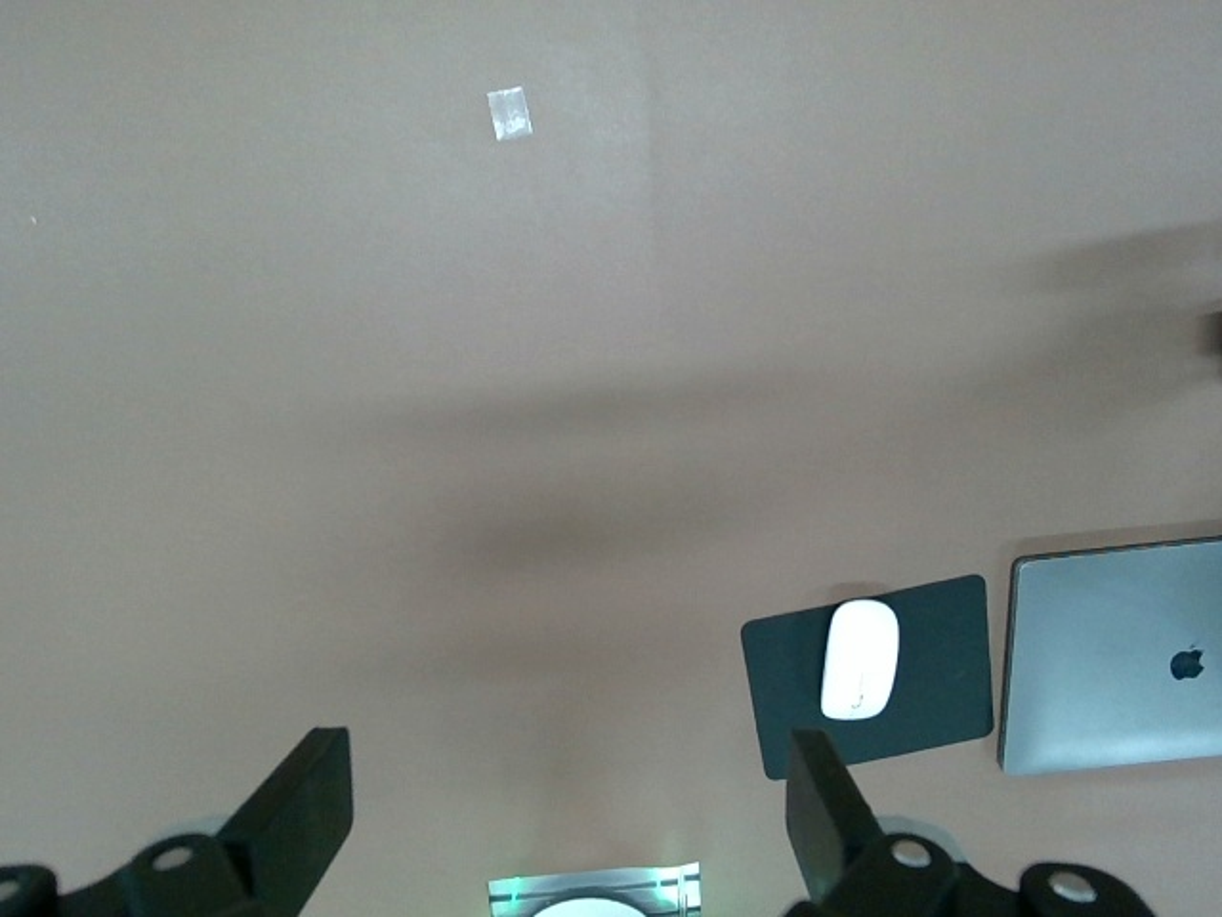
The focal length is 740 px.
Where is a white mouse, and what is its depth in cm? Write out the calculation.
Pixel: (860, 661)
Opposite edges: (826, 656), (896, 664)
Size in pixels = √((896 − 826)² + (664 − 656)²) = 70 px
True size ≈ 5.9 cm
Depth = focal length × true size ÷ size in pixels = 740 × 5.9 ÷ 70 = 62.4 cm
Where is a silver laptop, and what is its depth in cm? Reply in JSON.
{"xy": [1117, 648], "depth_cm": 62.6}
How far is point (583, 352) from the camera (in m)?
0.541
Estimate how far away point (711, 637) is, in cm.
61.6
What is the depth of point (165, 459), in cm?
55.1
